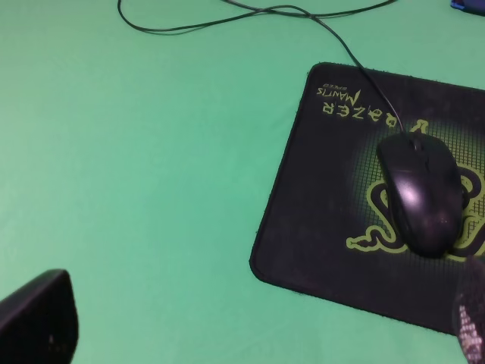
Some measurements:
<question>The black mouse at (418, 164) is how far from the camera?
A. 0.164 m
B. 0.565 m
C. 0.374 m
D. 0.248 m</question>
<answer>C.</answer>
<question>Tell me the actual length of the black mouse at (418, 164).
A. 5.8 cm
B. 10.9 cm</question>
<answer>B.</answer>
